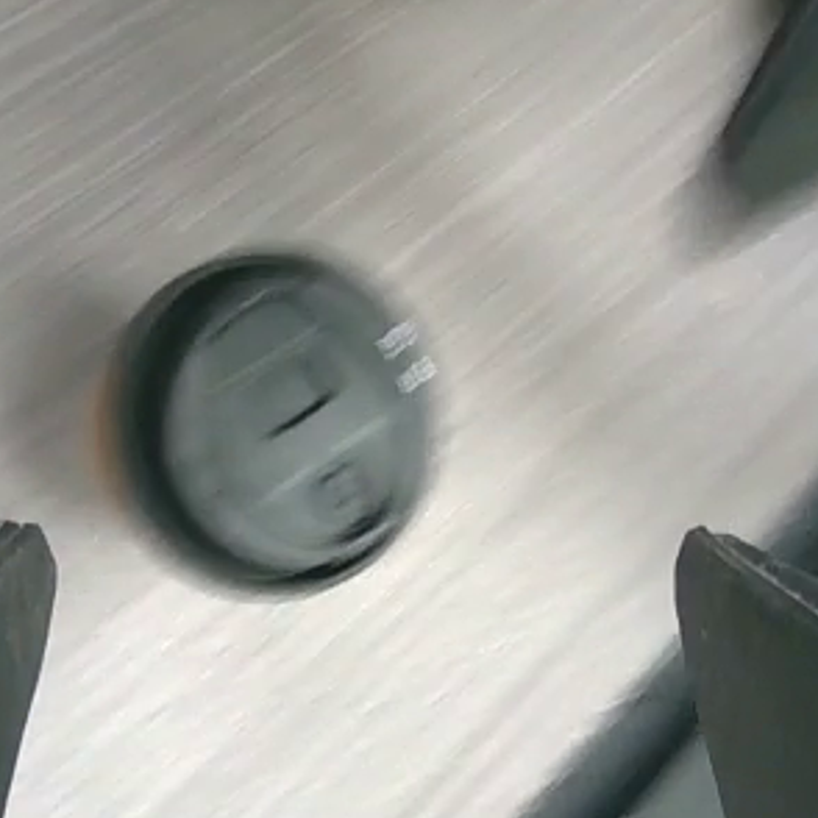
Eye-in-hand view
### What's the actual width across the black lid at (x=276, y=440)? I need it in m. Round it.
around 0.08 m

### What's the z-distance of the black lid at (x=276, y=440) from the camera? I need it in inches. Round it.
around 10 in

